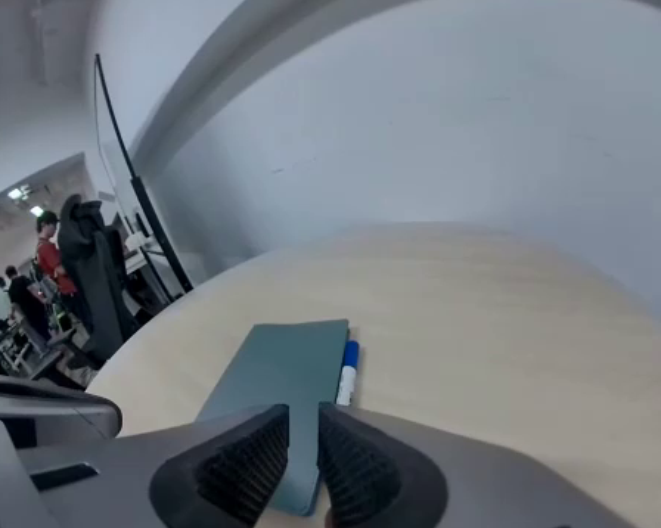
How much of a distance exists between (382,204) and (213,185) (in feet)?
3.067

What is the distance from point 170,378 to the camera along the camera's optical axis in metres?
0.259

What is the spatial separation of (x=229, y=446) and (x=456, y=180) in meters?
0.682

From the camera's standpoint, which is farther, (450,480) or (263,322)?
(263,322)

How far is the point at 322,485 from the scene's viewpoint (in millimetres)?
124

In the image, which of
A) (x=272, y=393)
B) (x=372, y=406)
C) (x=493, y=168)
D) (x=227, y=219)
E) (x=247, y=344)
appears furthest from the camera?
(x=227, y=219)

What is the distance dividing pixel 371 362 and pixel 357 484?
179 mm

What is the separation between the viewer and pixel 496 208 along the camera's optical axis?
0.525 metres

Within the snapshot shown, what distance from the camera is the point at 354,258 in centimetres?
50.6

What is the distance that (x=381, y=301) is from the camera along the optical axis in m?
0.336

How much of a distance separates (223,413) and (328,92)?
32.04 inches

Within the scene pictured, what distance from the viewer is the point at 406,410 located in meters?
0.173

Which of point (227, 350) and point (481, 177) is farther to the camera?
point (481, 177)

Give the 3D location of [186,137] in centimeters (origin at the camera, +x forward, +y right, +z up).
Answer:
(103.3, -77.8, 73.8)

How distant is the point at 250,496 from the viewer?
5.2 centimetres

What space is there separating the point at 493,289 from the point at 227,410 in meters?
0.388

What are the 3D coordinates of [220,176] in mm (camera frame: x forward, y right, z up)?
(1045, -553, 469)

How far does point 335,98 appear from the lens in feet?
1.996

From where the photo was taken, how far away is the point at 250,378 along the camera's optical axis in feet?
0.755

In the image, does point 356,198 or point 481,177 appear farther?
point 356,198

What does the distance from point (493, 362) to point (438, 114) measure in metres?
0.575

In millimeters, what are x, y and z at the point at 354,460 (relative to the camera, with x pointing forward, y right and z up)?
(66, 12, -74)

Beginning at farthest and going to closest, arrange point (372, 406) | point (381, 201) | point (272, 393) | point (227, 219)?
point (227, 219) > point (381, 201) > point (272, 393) > point (372, 406)
